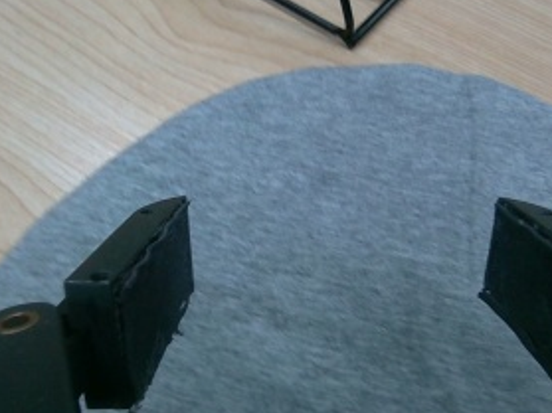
Which of the two, the spot at pixel column 525, row 30 or the spot at pixel column 121, row 287, is further from the camera?
The spot at pixel column 525, row 30.
Which of the two, the spot at pixel column 34, row 16 or the spot at pixel column 357, row 91, is further from the camera?
The spot at pixel column 34, row 16.
Which of the two, the spot at pixel column 82, row 60 or the spot at pixel column 202, row 143, is further from the camera?
The spot at pixel column 82, row 60.
Estimate depth: the spot at pixel column 202, row 240.
About 13.0 centimeters.
what is distance between the spot at pixel column 202, row 240 and the spot at pixel column 121, row 287
About 6.4 centimeters.
